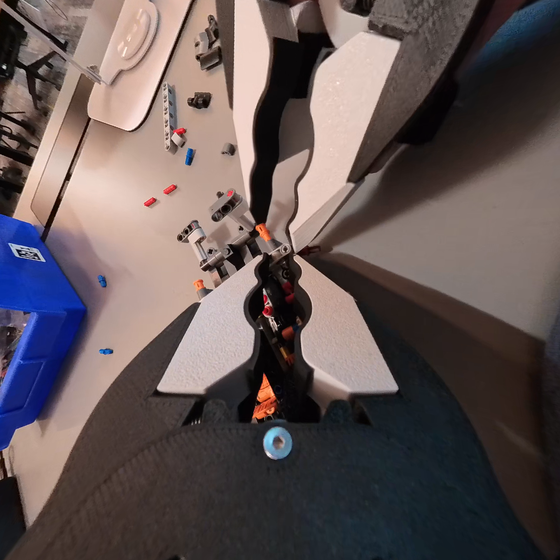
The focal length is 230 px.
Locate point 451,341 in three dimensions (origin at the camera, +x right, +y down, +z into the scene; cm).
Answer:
(9.0, 3.2, 12.4)

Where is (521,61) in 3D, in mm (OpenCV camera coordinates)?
(127, -115, 124)

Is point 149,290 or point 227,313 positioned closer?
point 227,313

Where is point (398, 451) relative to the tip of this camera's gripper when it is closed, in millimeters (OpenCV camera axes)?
(24, 51, -104)

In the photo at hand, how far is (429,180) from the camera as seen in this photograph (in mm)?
137

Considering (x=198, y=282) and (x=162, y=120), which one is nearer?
(x=198, y=282)

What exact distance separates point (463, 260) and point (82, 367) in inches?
15.36

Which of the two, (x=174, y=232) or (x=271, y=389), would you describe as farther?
(x=174, y=232)

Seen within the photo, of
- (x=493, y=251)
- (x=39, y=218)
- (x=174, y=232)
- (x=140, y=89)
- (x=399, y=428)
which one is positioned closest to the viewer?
(x=399, y=428)

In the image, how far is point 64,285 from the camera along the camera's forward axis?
1.008 ft

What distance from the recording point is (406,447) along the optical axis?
4.9 cm

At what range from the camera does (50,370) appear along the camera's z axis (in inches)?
11.50

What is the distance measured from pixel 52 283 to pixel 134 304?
13.9cm

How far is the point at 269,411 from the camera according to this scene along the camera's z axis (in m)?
0.132

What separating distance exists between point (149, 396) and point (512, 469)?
0.519ft

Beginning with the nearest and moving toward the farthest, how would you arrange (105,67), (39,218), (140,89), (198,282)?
1. (198,282)
2. (140,89)
3. (105,67)
4. (39,218)

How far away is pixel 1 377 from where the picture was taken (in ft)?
0.893

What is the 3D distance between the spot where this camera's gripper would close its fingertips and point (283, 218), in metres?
0.043

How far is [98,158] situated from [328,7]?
37.3 centimetres

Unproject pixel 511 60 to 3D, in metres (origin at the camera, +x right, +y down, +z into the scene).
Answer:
(0.124, -0.117, 0.126)

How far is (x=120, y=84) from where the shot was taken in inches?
12.45

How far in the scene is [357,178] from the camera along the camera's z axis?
90 millimetres

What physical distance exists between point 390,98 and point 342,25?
3.7 centimetres

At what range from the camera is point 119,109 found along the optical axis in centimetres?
31.0

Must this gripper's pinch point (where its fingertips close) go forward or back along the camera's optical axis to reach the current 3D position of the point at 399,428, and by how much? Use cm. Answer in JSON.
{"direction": "back", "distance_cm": 9.7}

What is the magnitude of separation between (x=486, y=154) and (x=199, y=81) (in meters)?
0.268

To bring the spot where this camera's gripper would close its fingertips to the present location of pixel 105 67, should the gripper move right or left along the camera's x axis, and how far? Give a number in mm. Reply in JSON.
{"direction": "left", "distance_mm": 252}
